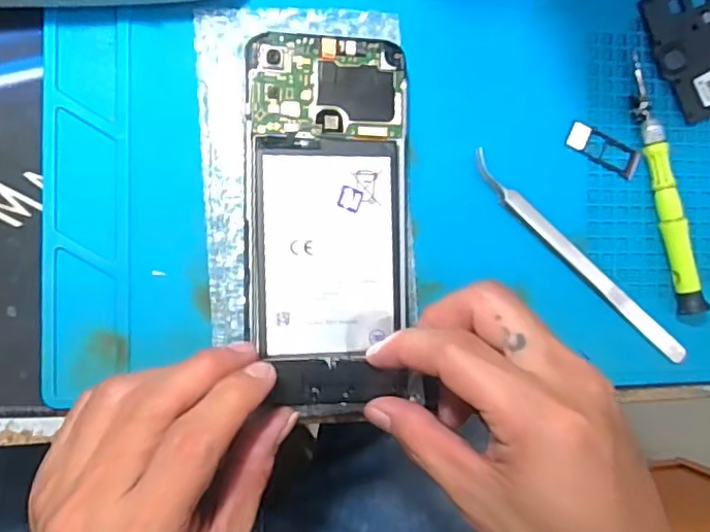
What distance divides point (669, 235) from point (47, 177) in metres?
0.30

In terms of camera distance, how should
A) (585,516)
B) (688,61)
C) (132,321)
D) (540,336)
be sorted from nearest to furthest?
1. (585,516)
2. (540,336)
3. (132,321)
4. (688,61)

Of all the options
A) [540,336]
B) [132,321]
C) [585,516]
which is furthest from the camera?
[132,321]

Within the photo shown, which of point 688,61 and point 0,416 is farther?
point 688,61

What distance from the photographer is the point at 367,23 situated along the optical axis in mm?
282

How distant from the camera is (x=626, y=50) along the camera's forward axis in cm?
31.7

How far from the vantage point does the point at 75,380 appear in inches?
9.96

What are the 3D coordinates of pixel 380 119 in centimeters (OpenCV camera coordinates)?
(1.1, -6.6, 27.4)

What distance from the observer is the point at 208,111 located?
0.867 feet

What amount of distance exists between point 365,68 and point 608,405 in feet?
0.56

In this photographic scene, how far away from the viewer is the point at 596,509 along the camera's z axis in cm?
21.2

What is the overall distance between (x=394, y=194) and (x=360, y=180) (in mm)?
17

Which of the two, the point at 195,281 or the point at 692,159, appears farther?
the point at 692,159

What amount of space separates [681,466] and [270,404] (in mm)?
1012

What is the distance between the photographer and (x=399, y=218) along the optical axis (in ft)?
0.91

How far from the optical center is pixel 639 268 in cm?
31.9

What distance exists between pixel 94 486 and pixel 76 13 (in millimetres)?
194

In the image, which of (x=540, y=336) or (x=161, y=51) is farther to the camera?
(x=161, y=51)

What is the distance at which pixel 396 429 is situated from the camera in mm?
257

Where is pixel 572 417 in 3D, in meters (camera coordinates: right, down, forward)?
(0.074, 0.051, 0.212)

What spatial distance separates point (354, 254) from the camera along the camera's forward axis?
270 mm

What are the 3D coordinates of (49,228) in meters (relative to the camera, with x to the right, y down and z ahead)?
(-0.131, -0.016, 0.252)

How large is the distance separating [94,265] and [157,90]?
3.21 inches
